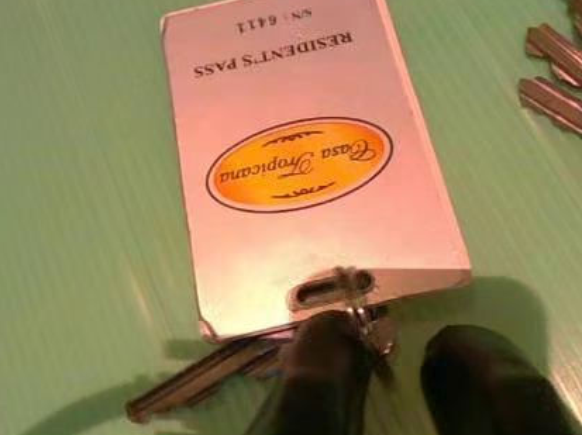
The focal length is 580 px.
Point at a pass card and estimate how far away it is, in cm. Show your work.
Position in the image: (307, 156)
Opposite edges: (182, 182), (423, 122)
Apparent size = √((423 − 182)² + (182 − 122)²) = 248 px
True size ≈ 5.3 cm
Distance = focal length × true size / apparent size = 580 × 5.3 / 248 = 12.4 cm
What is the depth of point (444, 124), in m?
0.13
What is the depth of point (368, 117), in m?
0.12
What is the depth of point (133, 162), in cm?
13.2
